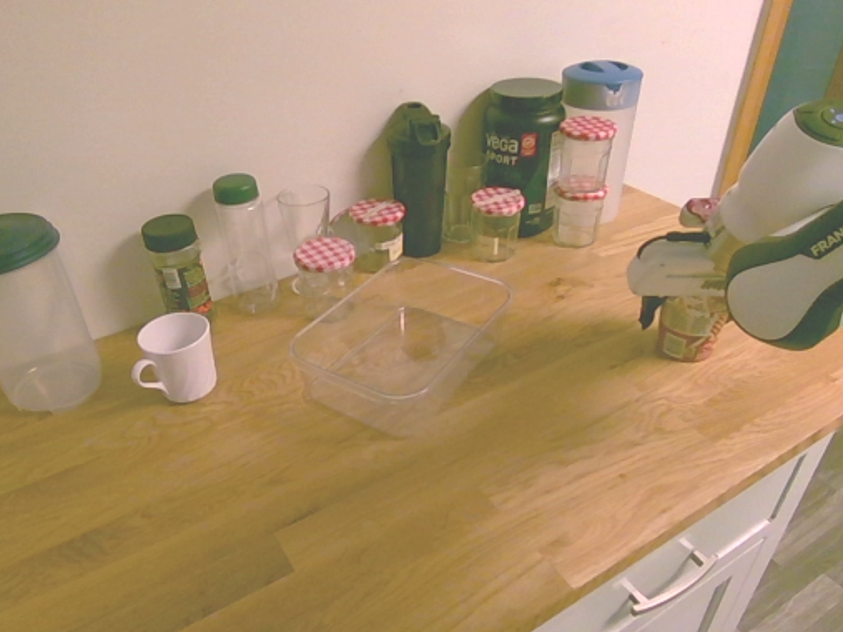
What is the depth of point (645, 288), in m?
0.738
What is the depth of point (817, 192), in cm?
55.9
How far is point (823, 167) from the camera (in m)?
0.539
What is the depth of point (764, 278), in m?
0.524
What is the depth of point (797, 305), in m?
0.509
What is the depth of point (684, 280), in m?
0.723
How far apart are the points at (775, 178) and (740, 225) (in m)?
0.066
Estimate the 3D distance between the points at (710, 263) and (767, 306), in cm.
18.0
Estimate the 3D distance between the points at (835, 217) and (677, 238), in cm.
21.9
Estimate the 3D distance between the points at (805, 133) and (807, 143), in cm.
0.8
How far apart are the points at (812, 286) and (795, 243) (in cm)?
3.5
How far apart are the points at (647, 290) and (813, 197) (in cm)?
20.1
